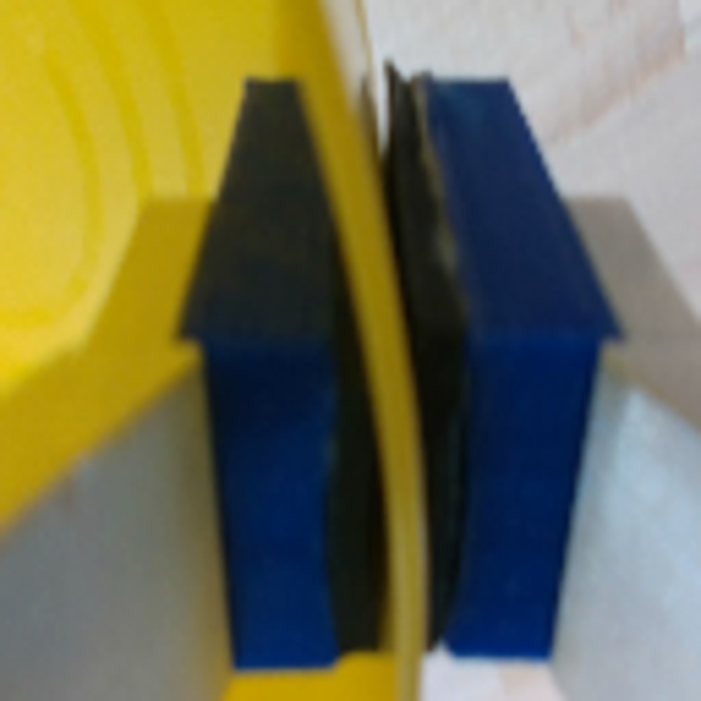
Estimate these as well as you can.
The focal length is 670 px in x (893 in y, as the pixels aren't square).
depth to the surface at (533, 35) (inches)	12.7
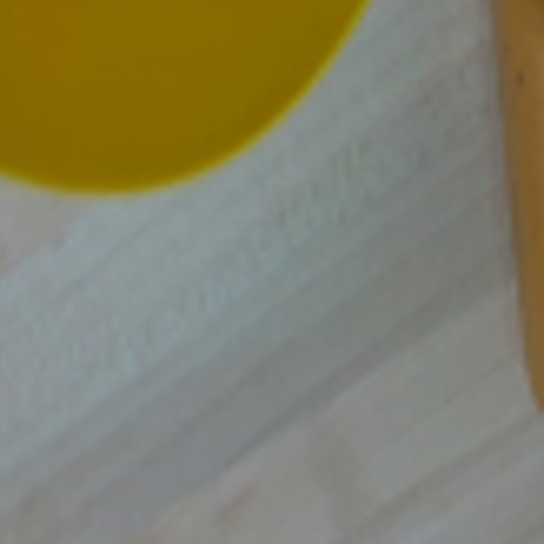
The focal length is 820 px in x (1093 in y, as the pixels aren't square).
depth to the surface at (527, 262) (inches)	7.6
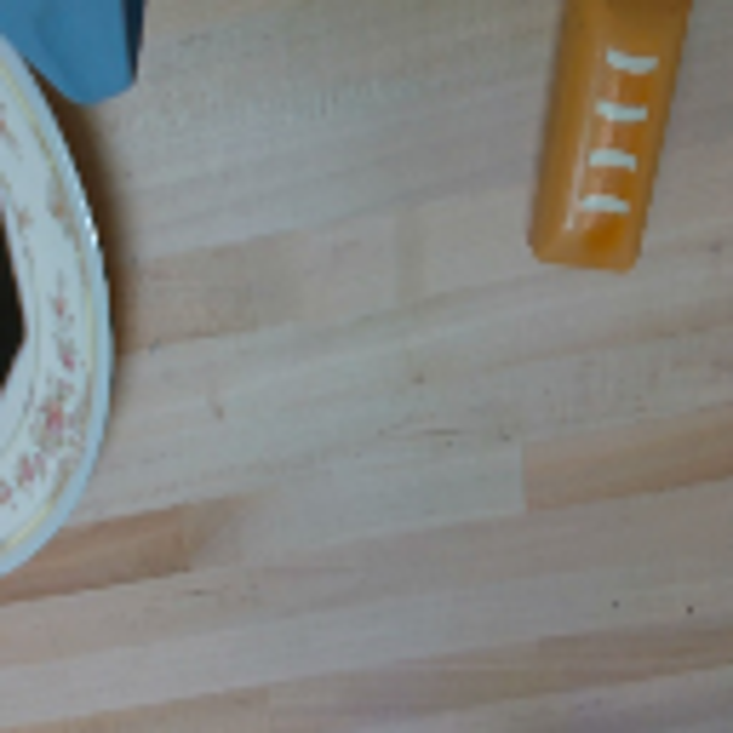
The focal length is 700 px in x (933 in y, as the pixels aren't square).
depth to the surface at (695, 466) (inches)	14.5
